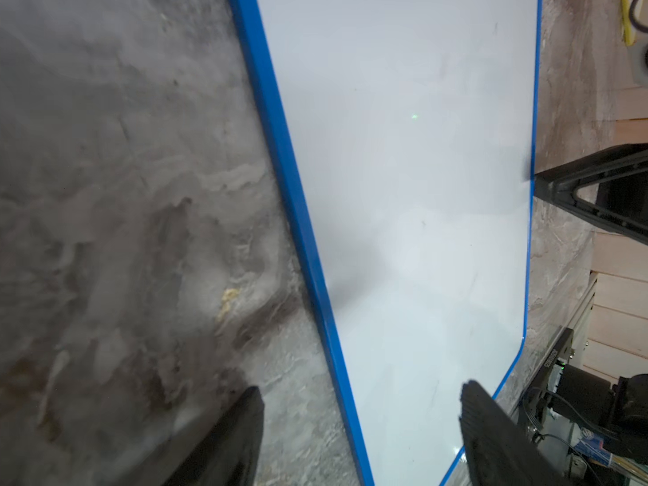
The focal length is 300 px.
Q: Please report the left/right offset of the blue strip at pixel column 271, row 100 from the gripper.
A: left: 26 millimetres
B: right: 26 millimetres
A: A
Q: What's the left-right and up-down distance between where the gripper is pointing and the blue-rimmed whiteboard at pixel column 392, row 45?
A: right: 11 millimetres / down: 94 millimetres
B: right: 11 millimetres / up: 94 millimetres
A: B
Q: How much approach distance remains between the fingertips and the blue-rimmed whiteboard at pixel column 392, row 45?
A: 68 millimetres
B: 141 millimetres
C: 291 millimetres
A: A
